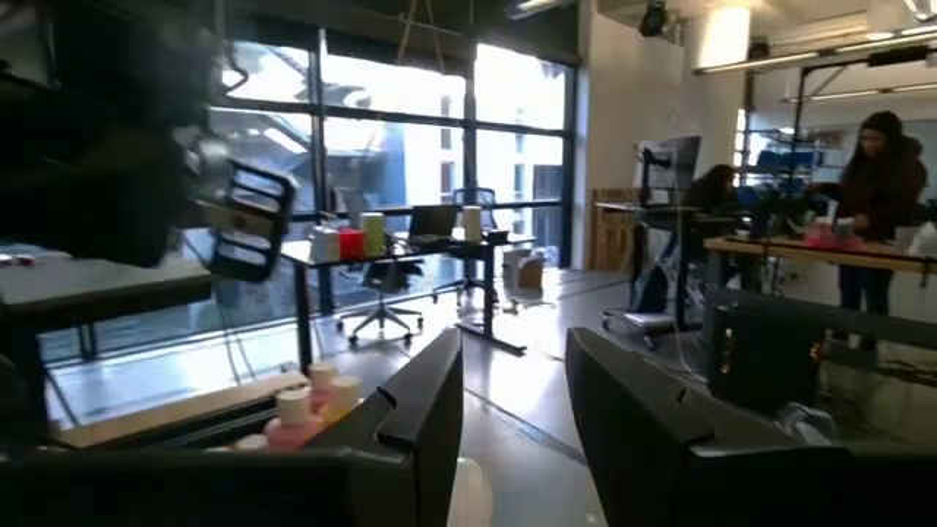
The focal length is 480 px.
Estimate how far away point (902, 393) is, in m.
2.540
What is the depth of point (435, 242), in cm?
281.0
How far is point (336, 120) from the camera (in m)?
3.620
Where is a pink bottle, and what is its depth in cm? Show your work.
Position in the image: (290, 429)
Edges: (266, 429), (309, 413)
Apparent span = √((309 − 266)² + (429 − 413)²) = 46 px
True span ≈ 3.9 cm
Depth = focal length × true span ÷ apparent span = 480 × 3.9 ÷ 46 = 40.7 cm
